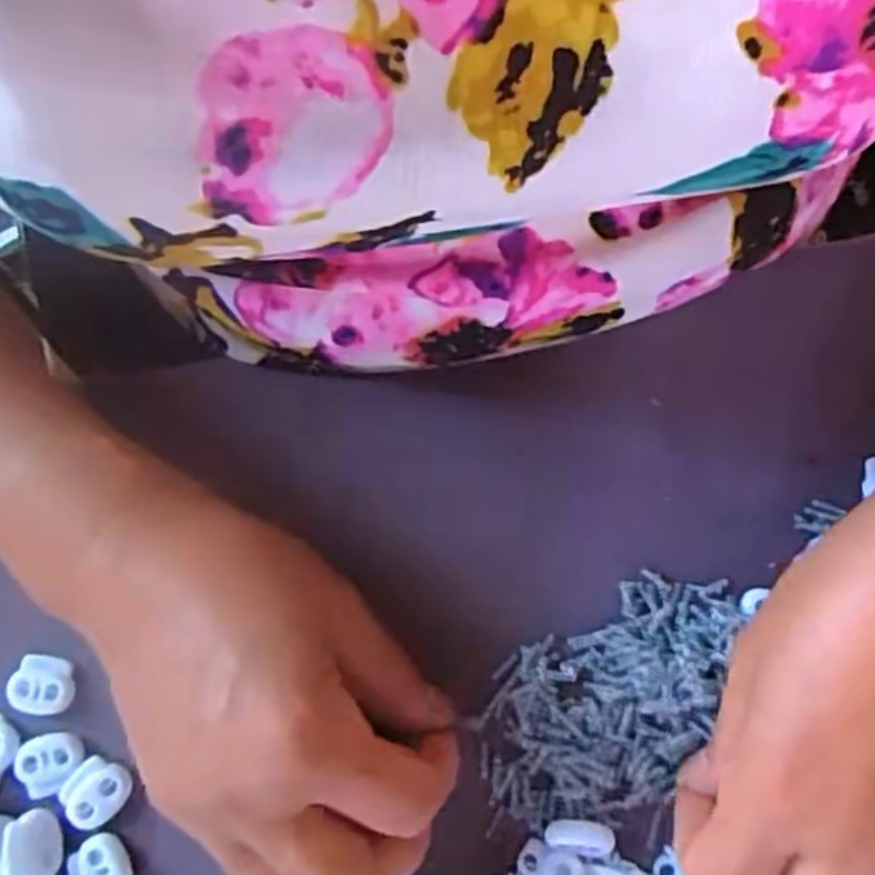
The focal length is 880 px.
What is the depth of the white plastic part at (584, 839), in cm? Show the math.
Edges: (545, 828), (616, 846)
Physical size ≈ 2.4 cm
Size in the image = √((616 - 545)² + (846 - 828)²) = 73 px
Depth = focal length · physical size / size in the image = 880 · 2.4 / 73 = 28.9 cm
